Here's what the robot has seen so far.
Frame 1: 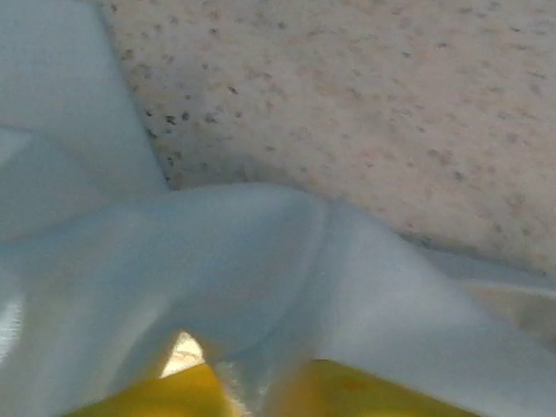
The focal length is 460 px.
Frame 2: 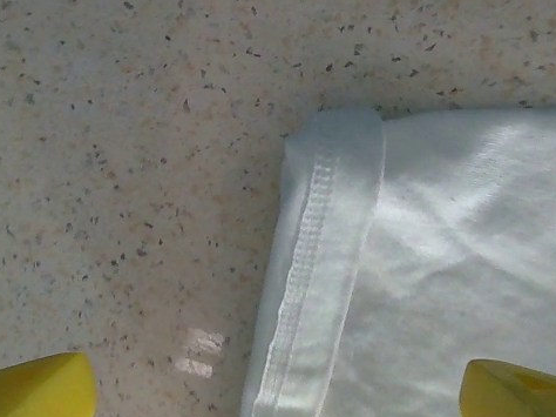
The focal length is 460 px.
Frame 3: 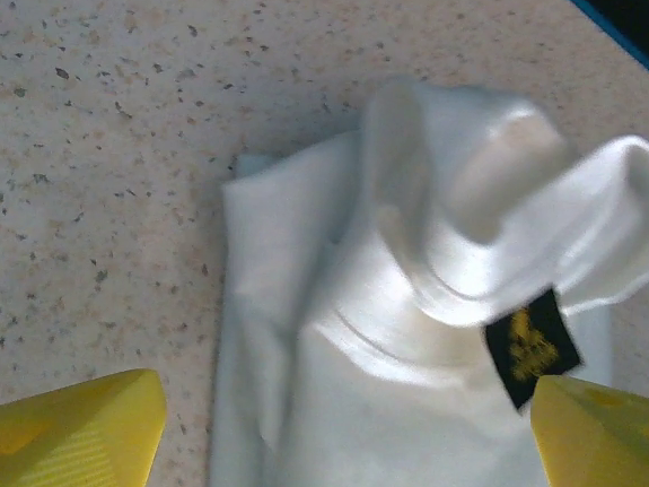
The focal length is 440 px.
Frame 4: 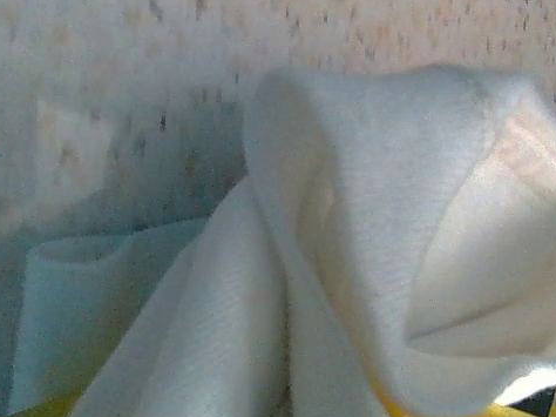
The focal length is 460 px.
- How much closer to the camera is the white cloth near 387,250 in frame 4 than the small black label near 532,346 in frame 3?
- 6.6 cm
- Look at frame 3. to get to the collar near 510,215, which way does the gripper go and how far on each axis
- Right: 5.2 cm, up: 1.5 cm, forward: 6.2 cm
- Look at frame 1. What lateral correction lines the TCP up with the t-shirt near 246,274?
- Left: 0.9 cm
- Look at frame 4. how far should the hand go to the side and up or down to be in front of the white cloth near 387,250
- Right: 2.0 cm, up: 2.9 cm
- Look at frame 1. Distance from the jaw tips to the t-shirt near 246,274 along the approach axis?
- Roughly 4.6 cm
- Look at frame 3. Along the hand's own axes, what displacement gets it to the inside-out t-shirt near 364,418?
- Right: 0.6 cm, down: 4.7 cm, forward: 3.5 cm
